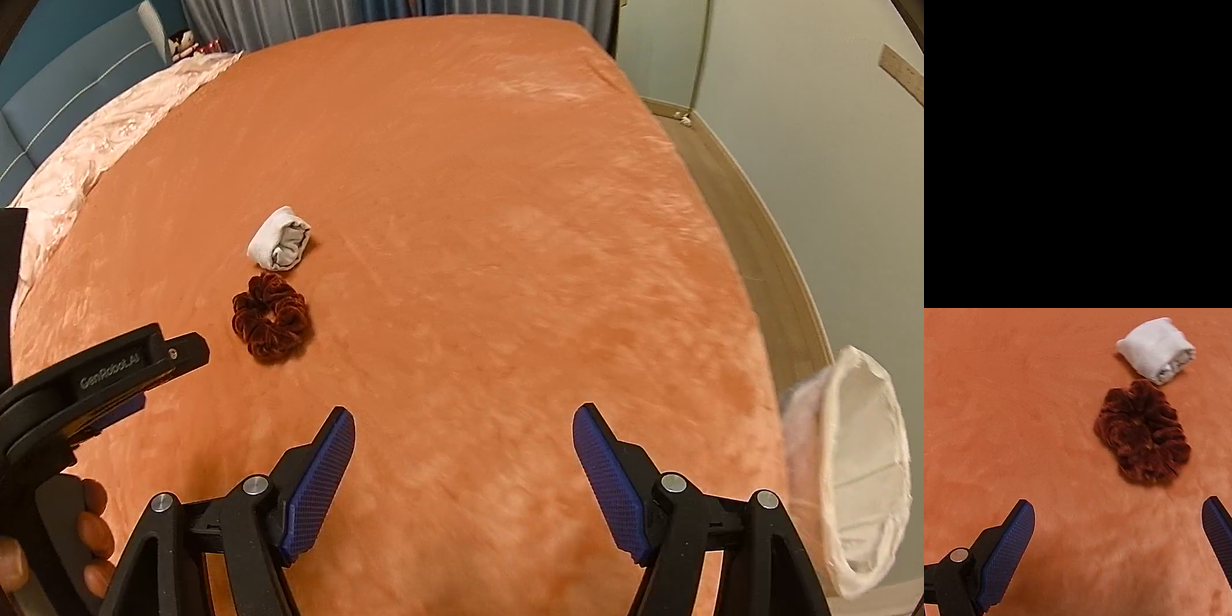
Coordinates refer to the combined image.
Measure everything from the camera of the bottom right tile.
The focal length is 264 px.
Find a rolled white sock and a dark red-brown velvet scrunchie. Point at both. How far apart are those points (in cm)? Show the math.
Rolled white sock: pixel (1155, 354), depth ≈ 22.5 cm
Dark red-brown velvet scrunchie: pixel (1143, 436), depth ≈ 20.1 cm
Offset across the image ≈ 7.3 cm
Depth offset = 22.5 - 20.1 = 2.4 cm
Straight-line distance = √(offset across the image² + depth offset²) = √(7.3² + 2.4²) = 7.7 cm
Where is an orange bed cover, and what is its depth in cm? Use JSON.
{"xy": [943, 364], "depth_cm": 19.9}
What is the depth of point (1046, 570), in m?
0.16
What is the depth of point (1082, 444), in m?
0.21
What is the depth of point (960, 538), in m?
0.15
